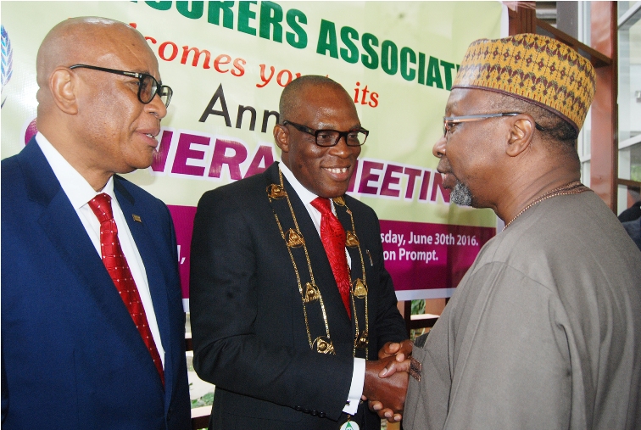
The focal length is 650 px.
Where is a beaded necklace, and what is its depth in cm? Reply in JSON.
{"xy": [554, 193], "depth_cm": 92.7}
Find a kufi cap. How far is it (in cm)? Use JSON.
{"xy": [532, 73], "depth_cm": 99.6}
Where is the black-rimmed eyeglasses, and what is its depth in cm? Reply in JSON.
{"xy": [143, 84], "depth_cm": 109.0}
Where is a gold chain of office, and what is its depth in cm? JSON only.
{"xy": [311, 287], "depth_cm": 122.0}
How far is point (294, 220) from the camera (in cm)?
127.8
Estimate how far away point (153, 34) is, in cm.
133.0
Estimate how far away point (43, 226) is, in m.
0.975
